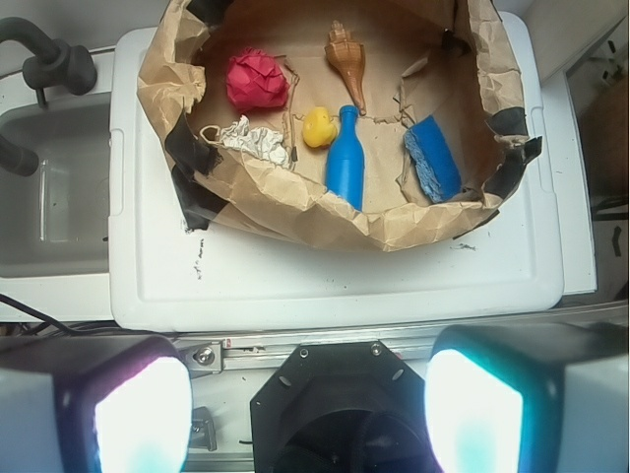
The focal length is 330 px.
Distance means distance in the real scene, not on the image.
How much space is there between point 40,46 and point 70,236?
172 millimetres

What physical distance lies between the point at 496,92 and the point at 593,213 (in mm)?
204

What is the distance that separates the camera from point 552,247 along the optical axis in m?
0.28

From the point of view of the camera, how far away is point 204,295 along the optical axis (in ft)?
0.94

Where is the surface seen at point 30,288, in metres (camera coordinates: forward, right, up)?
(0.299, -0.264, -0.046)

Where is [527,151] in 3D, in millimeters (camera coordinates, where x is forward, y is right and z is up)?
(191, 140, 55)

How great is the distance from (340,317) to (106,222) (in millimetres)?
236

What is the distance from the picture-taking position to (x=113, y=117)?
0.982 ft

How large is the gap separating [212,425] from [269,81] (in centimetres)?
29.8

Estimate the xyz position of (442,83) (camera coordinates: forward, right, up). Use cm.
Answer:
(29.3, 13.3, 14.7)

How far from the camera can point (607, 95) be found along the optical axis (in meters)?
0.31

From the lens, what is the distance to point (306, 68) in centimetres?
30.5

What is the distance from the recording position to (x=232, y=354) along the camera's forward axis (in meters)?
0.29

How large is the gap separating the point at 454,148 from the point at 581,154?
0.13 meters

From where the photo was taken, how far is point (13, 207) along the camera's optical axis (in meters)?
0.31

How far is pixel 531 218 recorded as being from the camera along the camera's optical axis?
11.34 inches

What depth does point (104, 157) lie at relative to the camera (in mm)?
308

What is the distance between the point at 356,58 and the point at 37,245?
1.155ft
